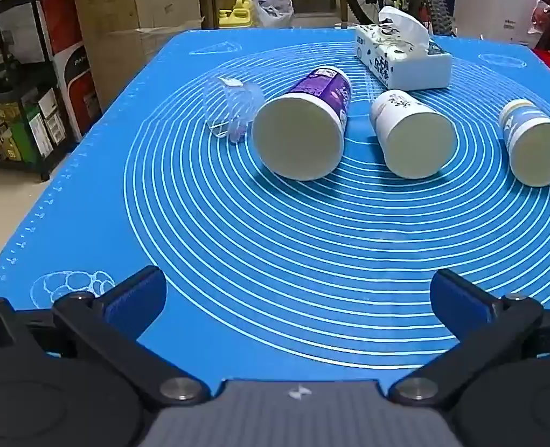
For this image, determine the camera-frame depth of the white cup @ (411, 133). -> The distance from the camera to the white cup @ (411, 133) is 13.0 inches.
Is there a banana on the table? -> No, there isn't.
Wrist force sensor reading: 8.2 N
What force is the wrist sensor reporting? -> 8.2 N
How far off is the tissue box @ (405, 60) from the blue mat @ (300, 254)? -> The actual distance between the blue mat @ (300, 254) and the tissue box @ (405, 60) is close to 11.8 inches.
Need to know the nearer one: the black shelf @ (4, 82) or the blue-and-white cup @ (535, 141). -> Between the blue-and-white cup @ (535, 141) and the black shelf @ (4, 82), the nearer to the camera turns out to be the blue-and-white cup.
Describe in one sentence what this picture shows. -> A black gripper with blue finger pads faces a blue, white-lined table covering that holds a tissue box, a clear plastic item and several cylindrical containers lying on their sides.
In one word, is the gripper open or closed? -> Open
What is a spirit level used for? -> It is used to check whether a surface is perfectly horizontal or vertical.
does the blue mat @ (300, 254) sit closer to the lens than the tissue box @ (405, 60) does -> Yes
